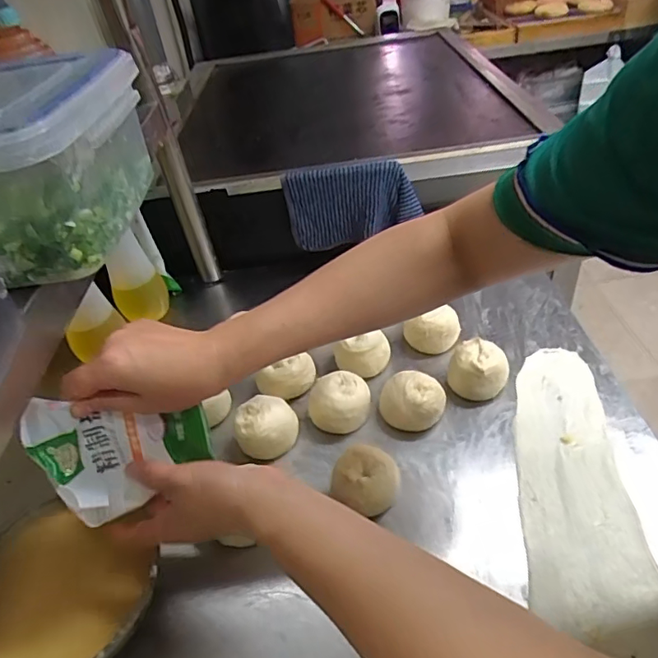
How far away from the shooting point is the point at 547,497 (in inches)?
19.62

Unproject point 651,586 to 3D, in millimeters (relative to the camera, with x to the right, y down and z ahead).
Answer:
(273, 217, 431)

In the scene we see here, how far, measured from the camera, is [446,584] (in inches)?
10.45

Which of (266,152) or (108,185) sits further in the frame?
(266,152)

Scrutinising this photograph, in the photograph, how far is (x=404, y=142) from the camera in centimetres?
106.3

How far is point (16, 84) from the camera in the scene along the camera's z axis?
1.417 feet

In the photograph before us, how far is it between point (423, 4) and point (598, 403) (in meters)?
2.067

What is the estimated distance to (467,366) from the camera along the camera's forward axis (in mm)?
582

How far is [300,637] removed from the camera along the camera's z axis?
1.410 feet

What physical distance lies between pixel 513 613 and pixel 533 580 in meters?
0.230

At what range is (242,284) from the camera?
34.32 inches

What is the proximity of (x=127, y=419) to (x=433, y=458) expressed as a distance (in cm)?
31.7

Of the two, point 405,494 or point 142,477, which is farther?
point 405,494

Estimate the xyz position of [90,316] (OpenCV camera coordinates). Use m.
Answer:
(-0.326, -0.017, 0.699)

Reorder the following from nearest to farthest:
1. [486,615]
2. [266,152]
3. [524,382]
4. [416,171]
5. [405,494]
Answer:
1. [486,615]
2. [405,494]
3. [524,382]
4. [416,171]
5. [266,152]

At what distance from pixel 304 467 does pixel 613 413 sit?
349 mm

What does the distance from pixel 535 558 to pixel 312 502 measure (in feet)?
0.816

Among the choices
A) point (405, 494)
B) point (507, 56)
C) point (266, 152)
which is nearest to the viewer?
point (405, 494)

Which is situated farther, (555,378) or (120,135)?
(555,378)

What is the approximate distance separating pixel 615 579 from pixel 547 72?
2326 millimetres

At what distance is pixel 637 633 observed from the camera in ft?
1.325

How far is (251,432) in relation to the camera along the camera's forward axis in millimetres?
551

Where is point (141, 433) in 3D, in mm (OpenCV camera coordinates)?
(-152, 85, 411)
